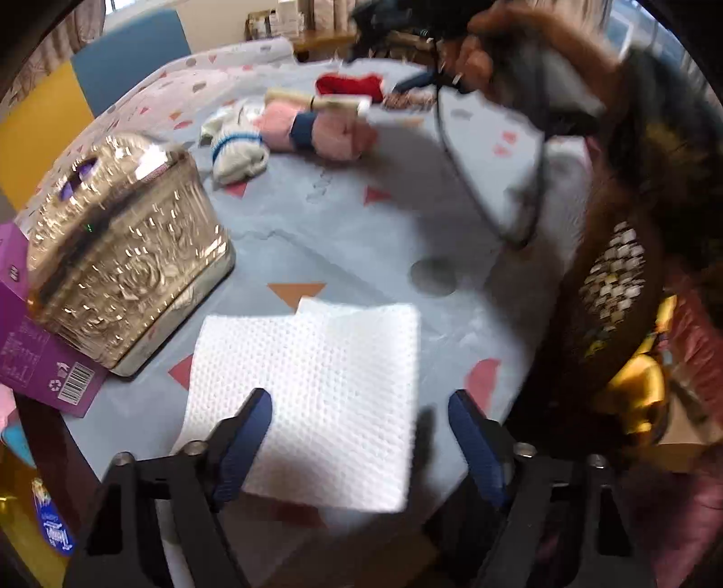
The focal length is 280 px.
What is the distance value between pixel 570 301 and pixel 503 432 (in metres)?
0.138

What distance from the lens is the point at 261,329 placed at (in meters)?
0.148

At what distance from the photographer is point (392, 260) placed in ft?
0.565

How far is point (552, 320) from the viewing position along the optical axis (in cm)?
15.1

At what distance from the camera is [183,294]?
12.9cm

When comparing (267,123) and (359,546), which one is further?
(267,123)

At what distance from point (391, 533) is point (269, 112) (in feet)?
1.125

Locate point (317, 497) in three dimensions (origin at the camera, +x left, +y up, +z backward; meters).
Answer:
(0.019, -0.083, -0.107)

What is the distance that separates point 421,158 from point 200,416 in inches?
10.67

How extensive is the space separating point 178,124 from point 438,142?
406mm

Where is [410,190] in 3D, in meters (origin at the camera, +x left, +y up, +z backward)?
(-0.041, 0.101, -0.205)

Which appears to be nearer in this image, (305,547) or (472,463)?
(472,463)

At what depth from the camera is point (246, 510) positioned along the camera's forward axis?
10.6 cm

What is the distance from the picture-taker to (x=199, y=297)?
14.3cm

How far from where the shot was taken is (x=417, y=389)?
0.444 ft

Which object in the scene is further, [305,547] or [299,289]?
[299,289]

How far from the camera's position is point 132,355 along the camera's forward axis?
0.373 ft

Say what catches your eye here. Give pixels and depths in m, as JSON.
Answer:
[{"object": "white tissue", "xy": [312, 403], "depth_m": 0.128}]
